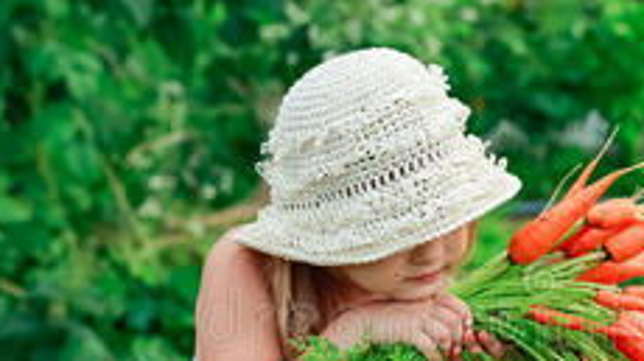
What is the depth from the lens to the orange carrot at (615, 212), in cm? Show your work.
Opposite edges: (587, 214), (638, 214)
True size across the view ≈ 8.5 cm
Size in pixels = 638 - 587 = 51 px
Focal length ≈ 1230 px
Depth = focal length * true size / size in pixels = 1230 * 8.5 / 51 = 205.0 cm
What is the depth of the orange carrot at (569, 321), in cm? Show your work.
Opposite edges: (529, 311), (607, 332)
True size across the view ≈ 12.6 cm
Size in pixels = sqrt((607 - 529)^2 + (332 - 311)^2) = 81 px
Depth = focal length * true size / size in pixels = 1230 * 12.6 / 81 = 191.3 cm
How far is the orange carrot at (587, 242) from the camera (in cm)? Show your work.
Opposite edges: (571, 257), (616, 228)
True size across the view ≈ 9.1 cm
Size in pixels = sqrt((616 - 571)^2 + (257 - 228)^2) = 54 px
Depth = focal length * true size / size in pixels = 1230 * 9.1 / 54 = 207.3 cm
